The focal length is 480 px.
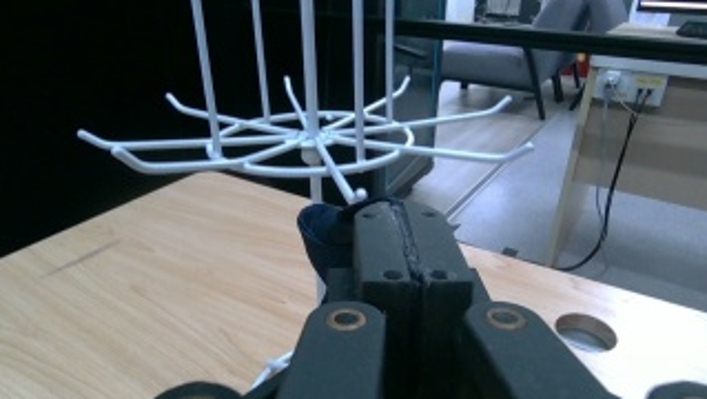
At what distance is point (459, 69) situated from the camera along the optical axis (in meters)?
3.015

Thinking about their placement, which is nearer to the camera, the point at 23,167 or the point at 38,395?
the point at 38,395

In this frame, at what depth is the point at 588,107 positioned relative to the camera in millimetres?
1346

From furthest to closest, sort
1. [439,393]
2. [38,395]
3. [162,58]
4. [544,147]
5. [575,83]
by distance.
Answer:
[575,83] > [544,147] > [162,58] > [38,395] > [439,393]

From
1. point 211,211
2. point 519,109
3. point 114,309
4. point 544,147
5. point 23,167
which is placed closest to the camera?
point 114,309

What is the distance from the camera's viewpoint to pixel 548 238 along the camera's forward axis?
1.758 m

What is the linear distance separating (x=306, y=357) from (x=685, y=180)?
5.068ft

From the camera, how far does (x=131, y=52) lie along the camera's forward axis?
3.644ft

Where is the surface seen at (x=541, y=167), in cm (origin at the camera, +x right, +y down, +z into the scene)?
(92.5, -15.7, 236.1)

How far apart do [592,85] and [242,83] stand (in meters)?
0.972

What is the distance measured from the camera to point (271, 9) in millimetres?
1363

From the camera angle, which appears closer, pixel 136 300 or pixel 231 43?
pixel 136 300

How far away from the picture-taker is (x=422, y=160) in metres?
2.101

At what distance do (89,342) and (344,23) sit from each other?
114.7cm

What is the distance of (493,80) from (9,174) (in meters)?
2.657

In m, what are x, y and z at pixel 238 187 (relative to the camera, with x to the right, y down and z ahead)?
(-0.159, -0.016, 0.672)

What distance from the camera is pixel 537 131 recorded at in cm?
284.3

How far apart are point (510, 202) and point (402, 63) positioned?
0.785 m

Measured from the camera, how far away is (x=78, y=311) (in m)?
0.432

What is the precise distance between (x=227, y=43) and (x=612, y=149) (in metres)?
1.115

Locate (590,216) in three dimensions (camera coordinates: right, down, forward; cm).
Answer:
(93.0, 6.6, 187.3)

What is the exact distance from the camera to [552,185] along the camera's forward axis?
7.163 ft
